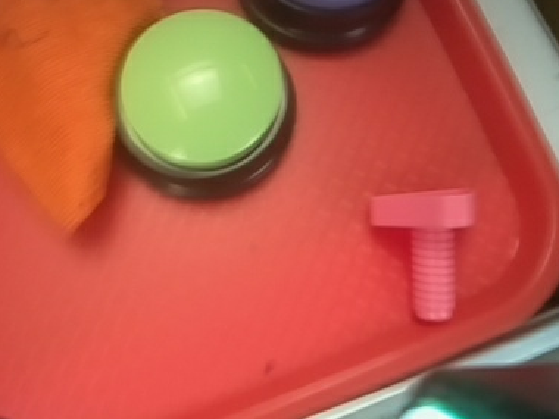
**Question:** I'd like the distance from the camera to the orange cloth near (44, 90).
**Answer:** 24.4 cm.

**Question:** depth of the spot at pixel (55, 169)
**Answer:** 24.5 cm.

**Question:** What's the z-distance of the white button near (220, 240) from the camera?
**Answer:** The camera can't see the white button from here.

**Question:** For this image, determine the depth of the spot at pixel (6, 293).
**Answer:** 25.2 cm.

